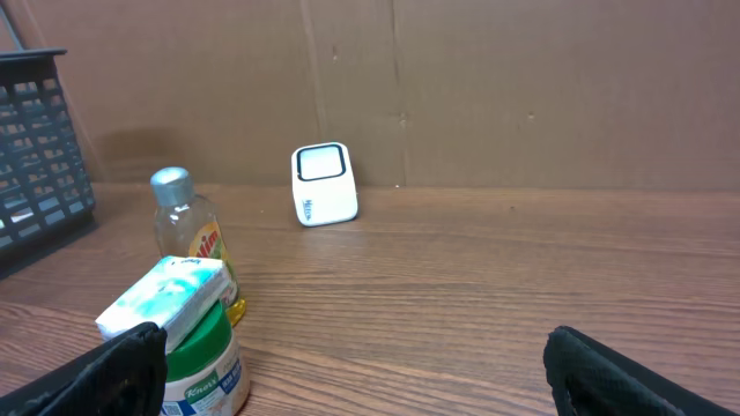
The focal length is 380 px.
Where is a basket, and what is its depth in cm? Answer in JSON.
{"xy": [47, 200], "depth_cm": 55.1}
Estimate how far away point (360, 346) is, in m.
0.334
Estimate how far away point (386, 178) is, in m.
0.659
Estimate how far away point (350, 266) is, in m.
0.449
